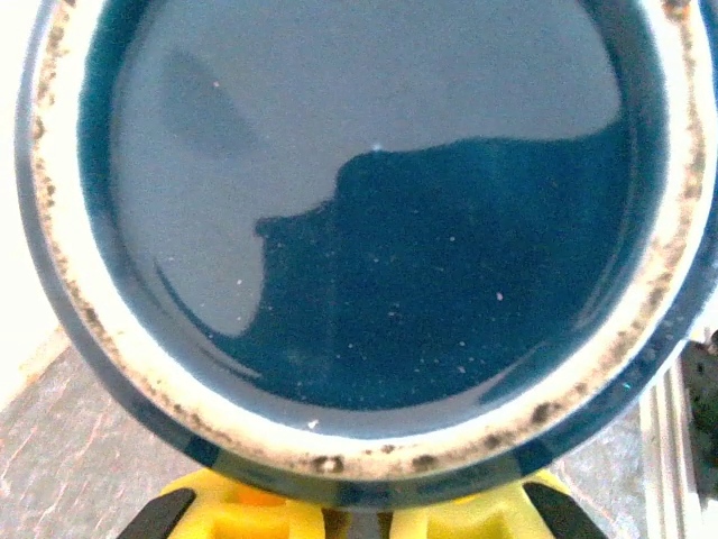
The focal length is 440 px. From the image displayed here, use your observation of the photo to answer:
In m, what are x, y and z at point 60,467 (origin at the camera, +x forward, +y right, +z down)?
(0.472, -0.317, 0.213)

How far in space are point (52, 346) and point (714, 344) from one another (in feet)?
2.72

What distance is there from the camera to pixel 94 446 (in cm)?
48.8

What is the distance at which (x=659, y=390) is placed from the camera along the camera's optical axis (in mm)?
522

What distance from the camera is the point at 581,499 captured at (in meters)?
0.44

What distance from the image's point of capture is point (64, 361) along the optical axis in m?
0.57

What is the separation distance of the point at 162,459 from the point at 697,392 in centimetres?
60.7

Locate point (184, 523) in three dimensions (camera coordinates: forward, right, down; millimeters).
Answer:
(63, -24, 36)

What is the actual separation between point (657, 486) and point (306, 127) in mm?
551

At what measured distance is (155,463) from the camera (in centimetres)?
47.4

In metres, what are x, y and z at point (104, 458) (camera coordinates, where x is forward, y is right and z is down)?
(0.478, -0.272, 0.206)

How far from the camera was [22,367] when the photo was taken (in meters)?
0.55

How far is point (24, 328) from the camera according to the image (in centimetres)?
53.6

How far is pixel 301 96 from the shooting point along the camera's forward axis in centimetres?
6.1

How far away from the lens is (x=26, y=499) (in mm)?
450

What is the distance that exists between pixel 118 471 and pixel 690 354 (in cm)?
68.3

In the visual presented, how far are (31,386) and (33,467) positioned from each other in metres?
0.11
